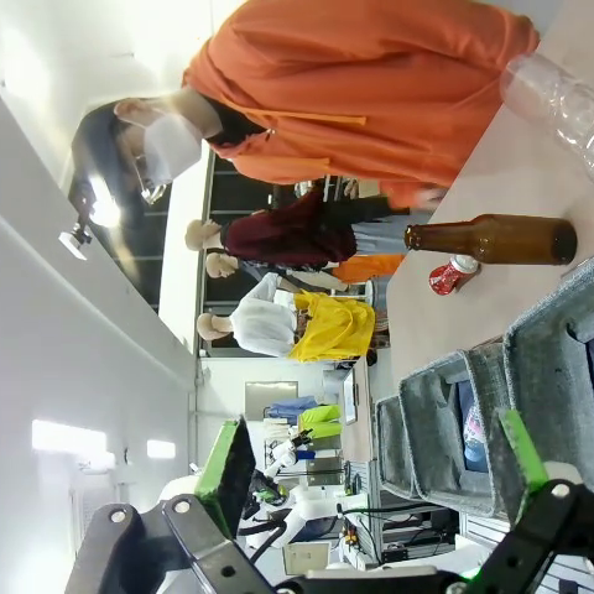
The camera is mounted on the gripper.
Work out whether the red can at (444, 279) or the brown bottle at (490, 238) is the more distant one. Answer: the red can
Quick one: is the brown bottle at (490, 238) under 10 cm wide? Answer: yep
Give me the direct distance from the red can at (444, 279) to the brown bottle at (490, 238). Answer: About 328 mm.
